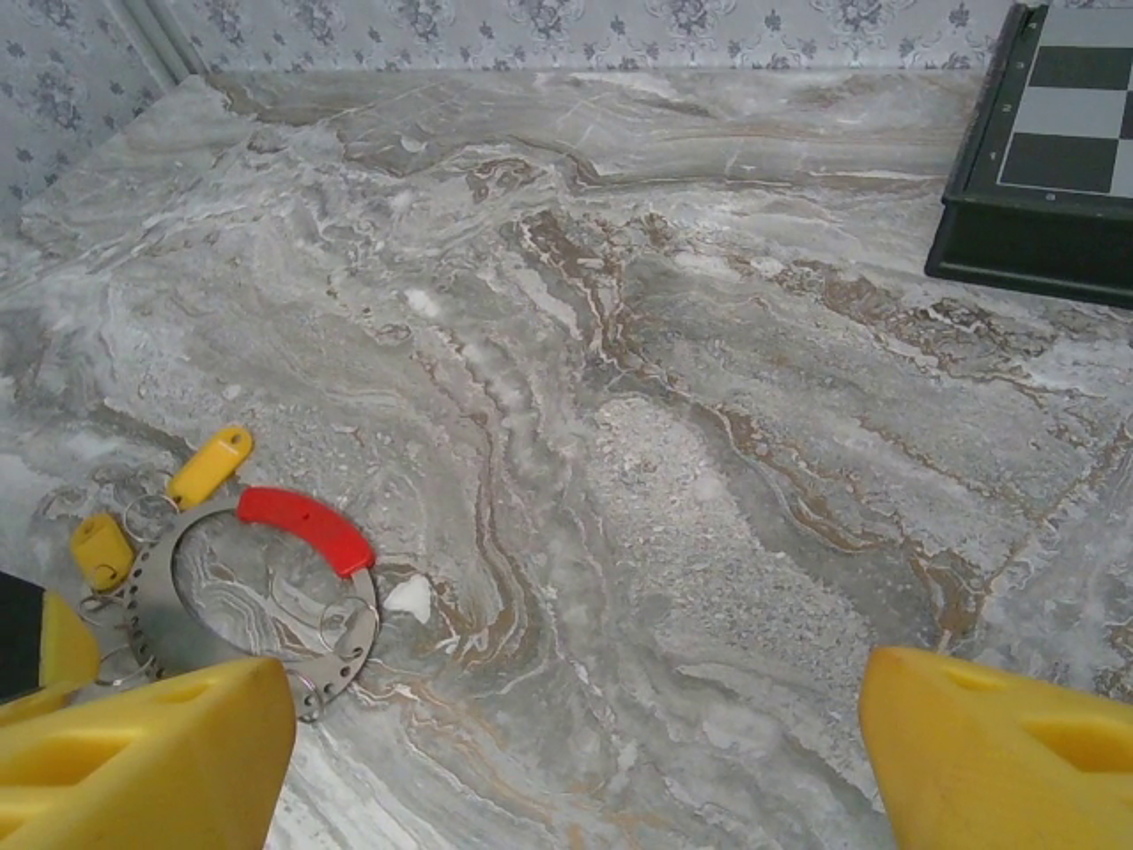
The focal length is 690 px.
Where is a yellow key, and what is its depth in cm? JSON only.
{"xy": [218, 459], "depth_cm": 34.0}
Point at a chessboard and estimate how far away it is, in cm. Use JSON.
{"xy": [1036, 220], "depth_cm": 28.6}
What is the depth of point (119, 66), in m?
0.680
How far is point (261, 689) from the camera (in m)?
0.087
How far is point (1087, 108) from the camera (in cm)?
31.4
